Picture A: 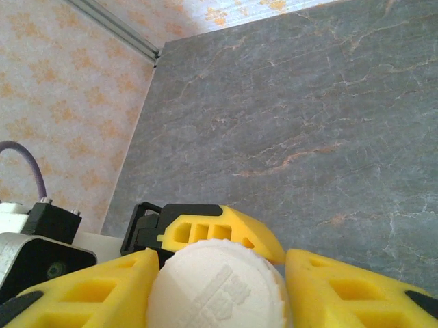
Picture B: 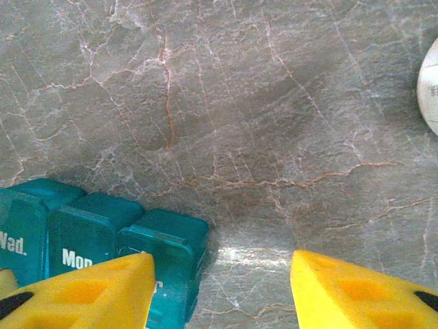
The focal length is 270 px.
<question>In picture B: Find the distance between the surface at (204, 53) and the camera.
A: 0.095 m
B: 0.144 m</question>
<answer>A</answer>
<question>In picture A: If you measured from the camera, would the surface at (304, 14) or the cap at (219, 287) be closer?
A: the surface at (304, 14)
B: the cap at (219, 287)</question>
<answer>B</answer>
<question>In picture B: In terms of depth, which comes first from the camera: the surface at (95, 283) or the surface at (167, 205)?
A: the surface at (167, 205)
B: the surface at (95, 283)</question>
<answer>B</answer>
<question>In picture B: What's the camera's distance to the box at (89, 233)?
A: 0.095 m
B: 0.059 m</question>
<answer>A</answer>
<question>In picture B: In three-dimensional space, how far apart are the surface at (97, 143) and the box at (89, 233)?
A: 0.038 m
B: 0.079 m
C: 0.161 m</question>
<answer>A</answer>
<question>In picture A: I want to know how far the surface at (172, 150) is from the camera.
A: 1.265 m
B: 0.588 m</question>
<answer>B</answer>
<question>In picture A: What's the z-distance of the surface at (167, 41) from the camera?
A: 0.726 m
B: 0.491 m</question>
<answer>A</answer>
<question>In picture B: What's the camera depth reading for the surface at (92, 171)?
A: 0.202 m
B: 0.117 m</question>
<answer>B</answer>
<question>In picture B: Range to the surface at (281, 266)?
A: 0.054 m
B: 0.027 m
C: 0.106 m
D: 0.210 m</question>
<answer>C</answer>
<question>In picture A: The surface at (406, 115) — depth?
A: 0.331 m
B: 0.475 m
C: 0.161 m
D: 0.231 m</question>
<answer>A</answer>
